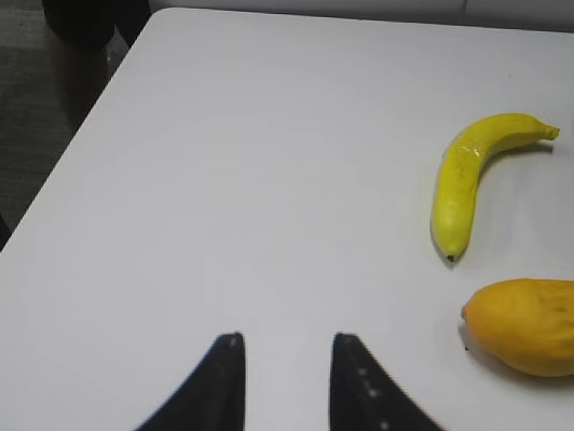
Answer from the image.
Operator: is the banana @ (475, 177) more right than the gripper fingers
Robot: Yes
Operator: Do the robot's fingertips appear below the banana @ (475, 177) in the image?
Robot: Yes.
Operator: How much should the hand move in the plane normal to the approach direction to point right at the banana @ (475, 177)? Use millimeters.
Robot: Go 147 millimeters to the right and 32 millimeters down.
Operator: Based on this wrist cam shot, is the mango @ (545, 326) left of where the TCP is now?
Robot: No
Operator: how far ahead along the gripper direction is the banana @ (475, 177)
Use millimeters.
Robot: About 293 millimeters along the axis.
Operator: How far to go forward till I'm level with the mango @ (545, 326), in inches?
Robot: 6.4 inches along the approach axis.
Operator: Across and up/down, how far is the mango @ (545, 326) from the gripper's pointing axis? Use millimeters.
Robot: The in-plane displacement from the gripper axis to the mango @ (545, 326) amounts to 148 millimeters to the right and 82 millimeters down.
